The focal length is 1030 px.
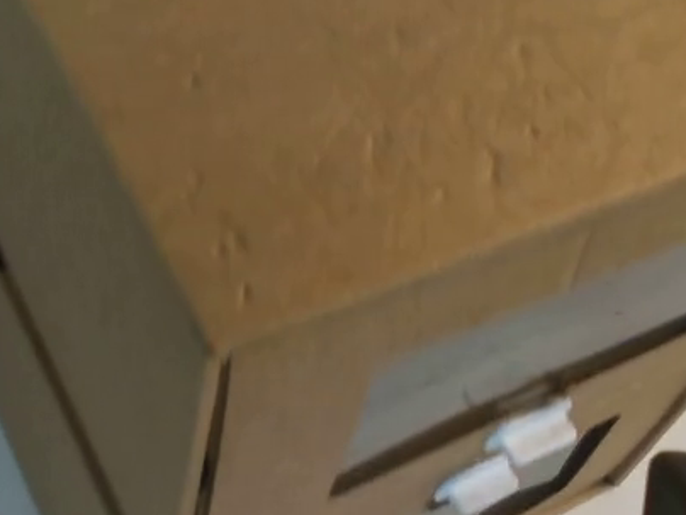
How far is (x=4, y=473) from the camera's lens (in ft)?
1.402

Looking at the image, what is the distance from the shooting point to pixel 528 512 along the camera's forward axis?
0.423m

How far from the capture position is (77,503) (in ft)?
1.108

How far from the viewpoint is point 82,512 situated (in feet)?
1.095

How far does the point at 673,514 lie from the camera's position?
0.104 meters
